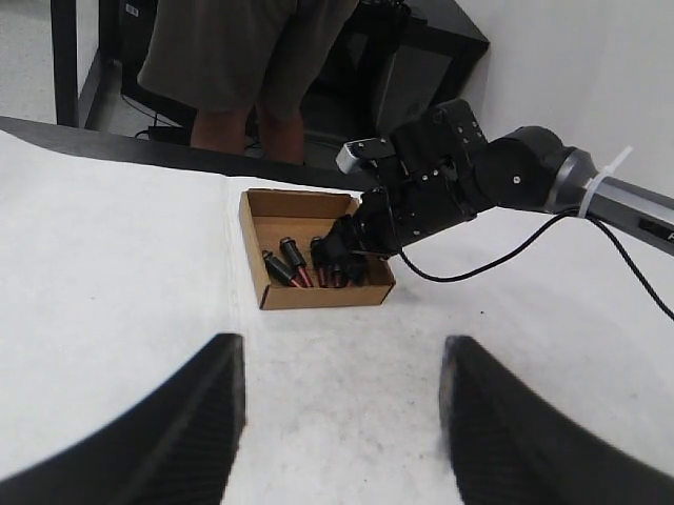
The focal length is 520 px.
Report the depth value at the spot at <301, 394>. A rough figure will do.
Around 495 millimetres.
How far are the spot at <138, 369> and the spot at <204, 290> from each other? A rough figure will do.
About 110 millimetres apart.
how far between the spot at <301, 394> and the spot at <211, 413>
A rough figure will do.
About 423 millimetres.
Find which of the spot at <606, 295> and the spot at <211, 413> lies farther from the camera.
The spot at <606, 295>, I'd say.
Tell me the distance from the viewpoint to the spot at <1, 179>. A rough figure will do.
It's about 569 millimetres away.
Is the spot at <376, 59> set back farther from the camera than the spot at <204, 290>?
yes
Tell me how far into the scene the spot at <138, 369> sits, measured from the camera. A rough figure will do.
463 millimetres or so.
